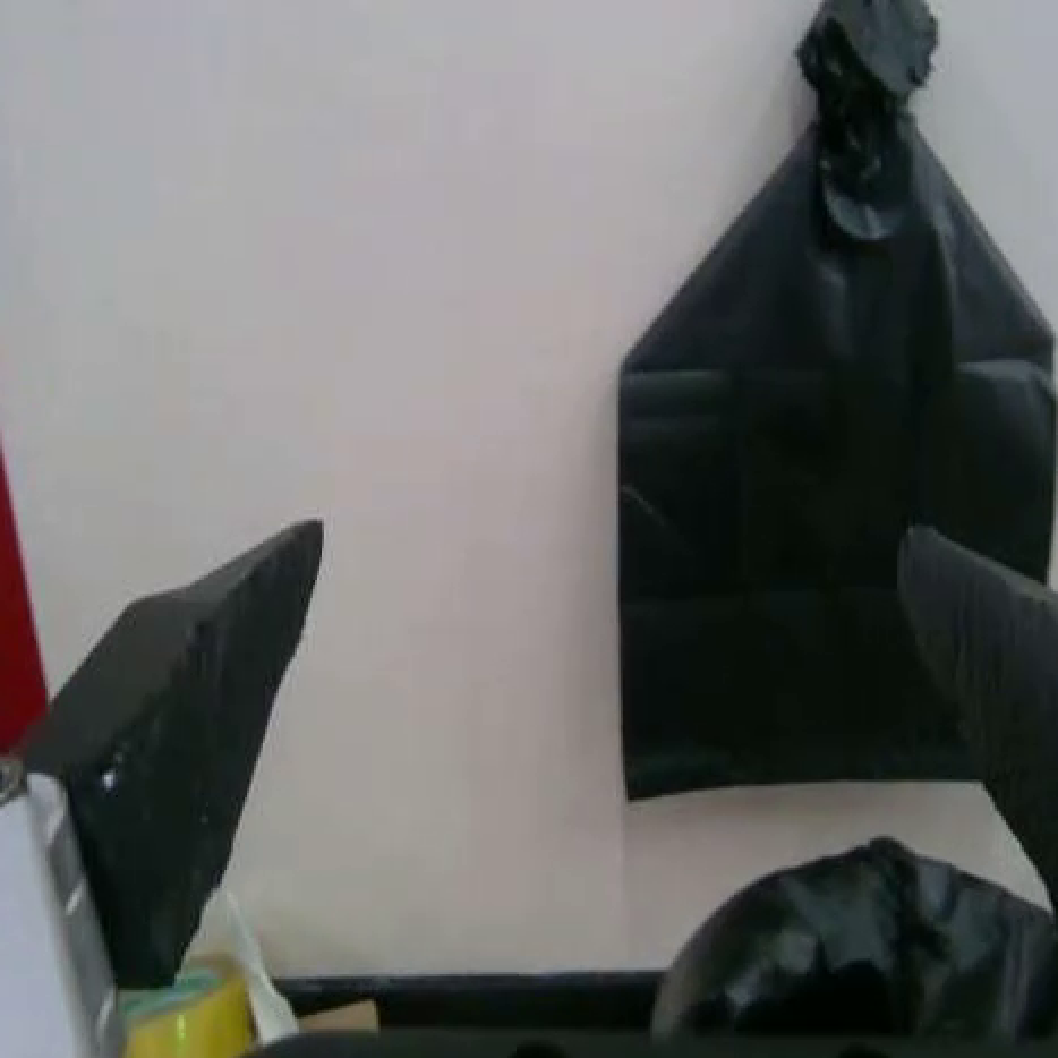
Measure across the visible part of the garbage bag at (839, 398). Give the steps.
Actual size ~ 30.3 cm
Endpoints: (619, 398), (1054, 398)
Size in pixels = 1054 - 619 = 435 px
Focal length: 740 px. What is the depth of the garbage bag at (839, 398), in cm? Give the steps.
Depth = focal length * actual size / size in pixels = 740 * 30.3 / 435 = 51.5 cm
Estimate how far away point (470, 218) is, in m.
0.50
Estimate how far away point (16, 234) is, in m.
0.50
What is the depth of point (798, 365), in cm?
49.7
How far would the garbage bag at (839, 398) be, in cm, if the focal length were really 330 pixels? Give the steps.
Depth = focal length * actual size / size in pixels = 330 * 30.3 / 435 = 23.0 cm
